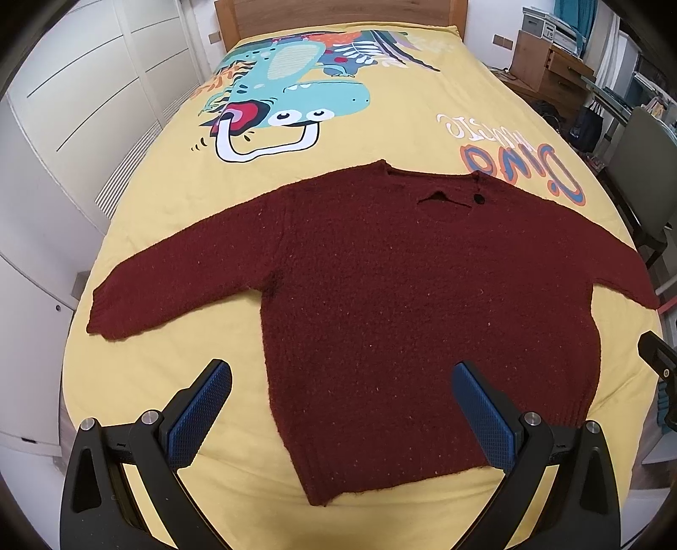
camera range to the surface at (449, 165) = 0.41 m.
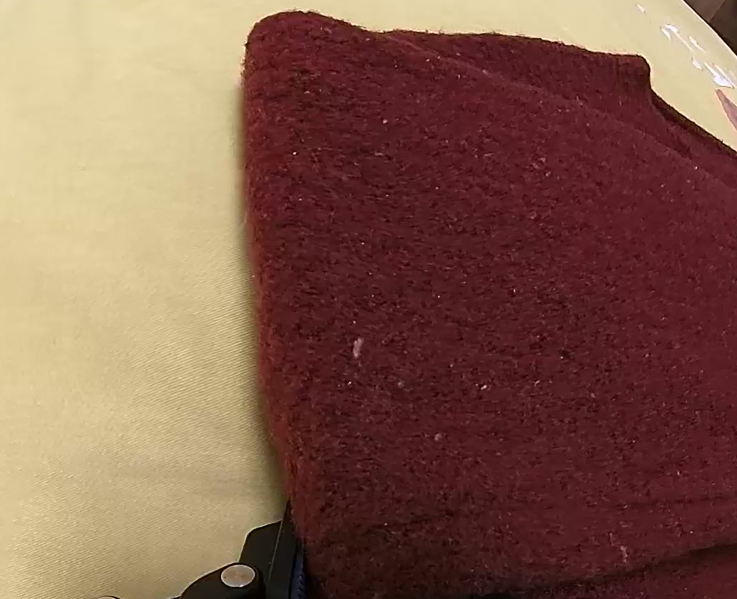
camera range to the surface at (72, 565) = 0.08 m.
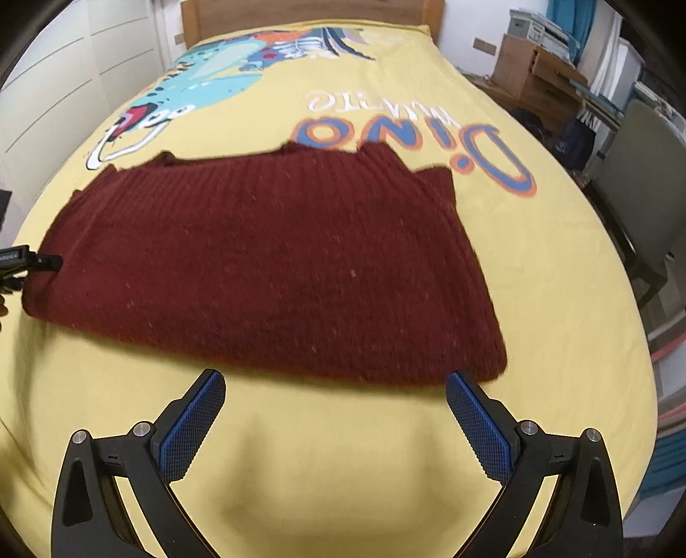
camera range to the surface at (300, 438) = 0.14 m.
